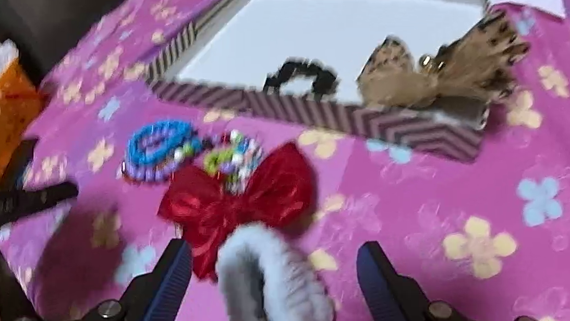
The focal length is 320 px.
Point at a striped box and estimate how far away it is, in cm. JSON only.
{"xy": [449, 129], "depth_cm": 17.4}
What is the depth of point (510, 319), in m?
0.123
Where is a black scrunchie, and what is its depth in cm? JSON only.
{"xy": [325, 82], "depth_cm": 25.4}
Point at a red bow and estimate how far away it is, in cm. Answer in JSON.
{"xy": [278, 193], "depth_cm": 19.7}
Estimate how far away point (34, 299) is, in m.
0.239
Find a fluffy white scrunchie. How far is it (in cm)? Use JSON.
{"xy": [281, 311], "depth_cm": 13.6}
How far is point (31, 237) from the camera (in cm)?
29.4
